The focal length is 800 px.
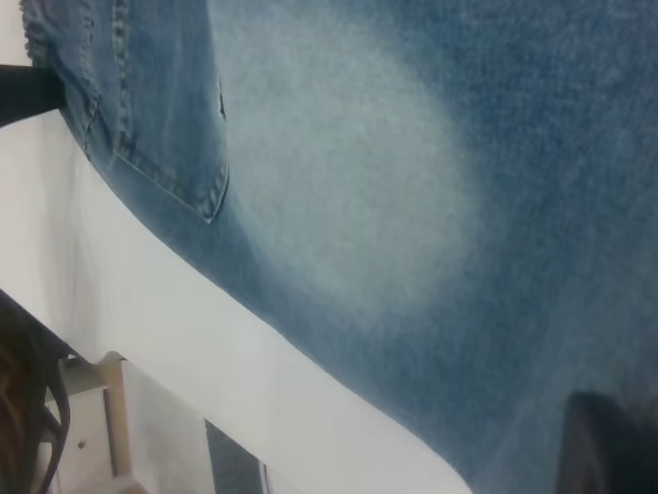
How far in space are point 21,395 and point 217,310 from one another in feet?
5.508

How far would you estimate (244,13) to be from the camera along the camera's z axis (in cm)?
25.2

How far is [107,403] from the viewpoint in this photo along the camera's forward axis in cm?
309.8

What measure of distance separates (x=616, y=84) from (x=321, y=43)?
0.090 meters

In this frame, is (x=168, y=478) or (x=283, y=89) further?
(x=168, y=478)

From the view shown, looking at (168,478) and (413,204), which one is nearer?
(413,204)

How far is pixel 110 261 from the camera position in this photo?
485 millimetres

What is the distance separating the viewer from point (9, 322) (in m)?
1.935

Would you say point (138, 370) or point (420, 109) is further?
point (138, 370)

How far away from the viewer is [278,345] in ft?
1.095

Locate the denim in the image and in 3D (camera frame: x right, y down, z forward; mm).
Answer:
[351, 172], at (7, -22, 239)

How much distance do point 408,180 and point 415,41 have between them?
0.038 metres

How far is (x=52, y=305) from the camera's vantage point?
0.603m

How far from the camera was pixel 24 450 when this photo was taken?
1.878m

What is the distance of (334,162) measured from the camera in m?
0.244

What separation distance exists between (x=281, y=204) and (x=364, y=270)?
0.133 ft

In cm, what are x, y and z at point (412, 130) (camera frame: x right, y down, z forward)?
(2.3, -3.2, 21.7)

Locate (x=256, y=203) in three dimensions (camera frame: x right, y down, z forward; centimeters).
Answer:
(-2.5, -1.5, 27.4)
